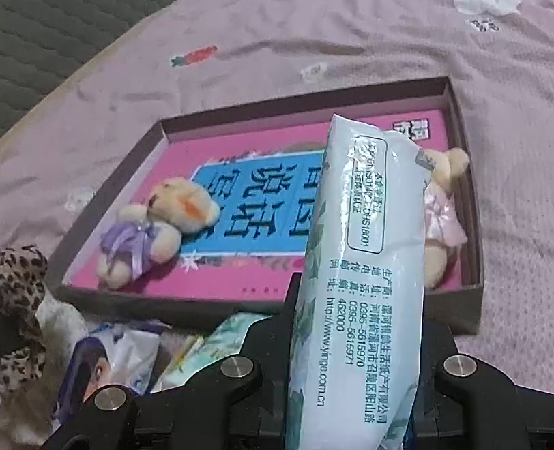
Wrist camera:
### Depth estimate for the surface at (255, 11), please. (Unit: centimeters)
64.8 centimeters.

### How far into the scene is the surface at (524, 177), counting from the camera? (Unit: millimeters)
251 millimeters.

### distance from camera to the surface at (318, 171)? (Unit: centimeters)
32.8 centimeters.

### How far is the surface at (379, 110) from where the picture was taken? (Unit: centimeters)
36.1 centimeters.

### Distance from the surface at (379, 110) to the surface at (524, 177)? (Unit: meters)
0.153 meters.

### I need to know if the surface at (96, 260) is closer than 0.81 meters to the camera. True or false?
True.

